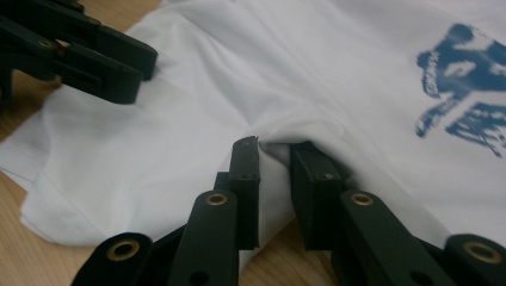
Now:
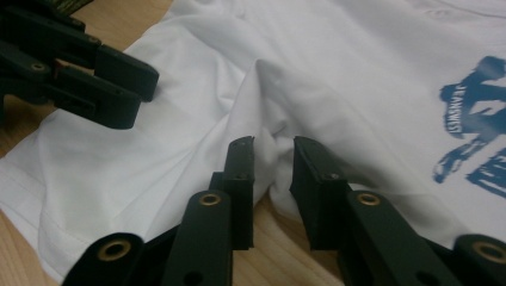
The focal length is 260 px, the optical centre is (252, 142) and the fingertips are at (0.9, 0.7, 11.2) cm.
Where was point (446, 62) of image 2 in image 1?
[420, 32]
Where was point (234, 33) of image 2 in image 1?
[227, 17]
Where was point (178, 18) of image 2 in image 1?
[173, 5]
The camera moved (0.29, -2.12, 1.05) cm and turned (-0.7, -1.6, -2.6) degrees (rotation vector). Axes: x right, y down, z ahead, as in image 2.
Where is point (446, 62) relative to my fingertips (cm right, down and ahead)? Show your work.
In image 1: (420, 32)
Lens distortion: small
Without the rotation = (420, 32) rotated by (0.7, 1.6, 2.6) degrees = (436, 34)
Shift in y = 34 − 62 = -28 px
Pixels from centre = 34 − 142 = -108 px
Depth = (focal length × move down − pixels from centre × move ahead) / shift = (260 × (-2.12) − (-108) × 1.05) / (-28) = (-551.2 − (-113.4)) / (-28) = -437.8 / (-28) = 15.6 cm
Right of the camera ≈ 11.8 cm
Down from the camera ≈ -4.9 cm
Offset = (right, down, depth) − fingertips = (11.8, -4.9, 15.6) − (0.9, 0.7, 11.2) = (10.9, -5.6, 4.4) cm
Between the fingers? no
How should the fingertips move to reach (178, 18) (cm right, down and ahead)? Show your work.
In image 1: (173, 5)
Lens distortion: small
Without the rotation = (173, 5) rotated by (0.7, 1.6, 2.6) degrees = (187, -1)
Shift in y = -1 − 18 = -19 px
Pixels from centre = -1 − 142 = -143 px
Depth = (focal length × move down − pixels from centre × move ahead) / shift = (260 × (-2.12) − (-143) × 1.05) / (-19) = (-551.2 − (-150.15)) / (-19) = -401.05 / (-19) = 21.1 cm
Right of the camera ≈ -6.1 cm
Down from the camera ≈ -10.2 cm
Offset = (right, down, depth) − fingertips = (-6.1, -10.2, 21.1) − (0.9, 0.7, 11.2) = (-7.0, -10.9, 9.9) cm
Between the fingers? no
